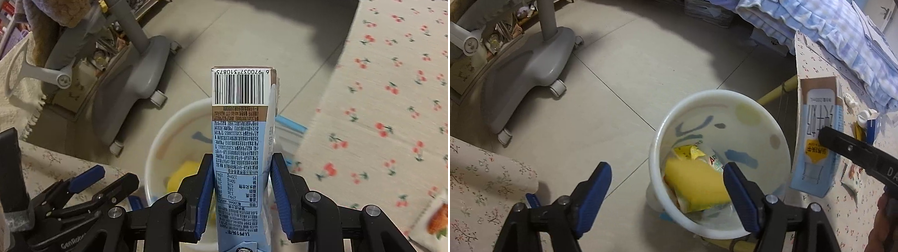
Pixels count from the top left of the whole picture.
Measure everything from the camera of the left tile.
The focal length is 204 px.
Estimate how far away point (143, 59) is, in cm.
79.8
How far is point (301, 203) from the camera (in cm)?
7.4
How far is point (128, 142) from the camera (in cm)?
78.4
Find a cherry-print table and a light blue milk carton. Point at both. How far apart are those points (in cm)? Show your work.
Cherry-print table: at (390, 80), depth ≈ 16.5 cm
Light blue milk carton: at (242, 146), depth ≈ 10.0 cm
Offset across the image ≈ 15.5 cm
Depth offset = 16.5 − 10.0 = 6.5 cm
Distance = √(offset across the image² + depth offset²) = √(15.5² + 6.5²) = 16.8 cm
